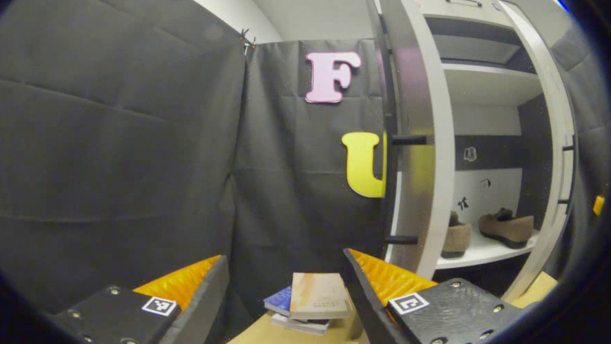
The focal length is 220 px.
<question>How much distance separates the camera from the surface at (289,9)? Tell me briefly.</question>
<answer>The camera is separated from the surface at (289,9) by 88.9 inches.</answer>
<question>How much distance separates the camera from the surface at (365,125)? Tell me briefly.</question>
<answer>The camera is separated from the surface at (365,125) by 40.5 inches.</answer>
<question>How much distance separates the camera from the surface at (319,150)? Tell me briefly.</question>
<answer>The camera is separated from the surface at (319,150) by 41.2 inches.</answer>
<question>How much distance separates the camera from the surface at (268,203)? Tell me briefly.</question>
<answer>The camera is separated from the surface at (268,203) by 41.3 inches.</answer>
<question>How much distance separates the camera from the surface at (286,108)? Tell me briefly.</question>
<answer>The camera is separated from the surface at (286,108) by 42.5 inches.</answer>
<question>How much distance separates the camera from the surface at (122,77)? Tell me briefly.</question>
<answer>The camera is separated from the surface at (122,77) by 18.7 inches.</answer>
